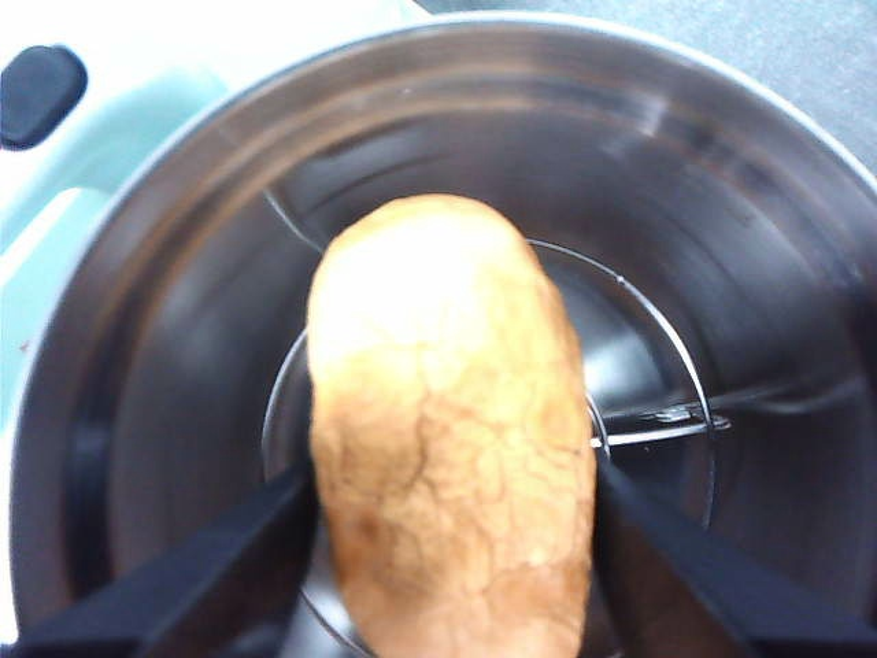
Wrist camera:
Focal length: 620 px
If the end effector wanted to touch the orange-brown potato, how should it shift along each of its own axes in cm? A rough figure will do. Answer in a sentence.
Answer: The three-part move needed to put the fingertips on the orange-brown potato is 0 centimeters left, 2 centimeters up and 2 centimeters back.
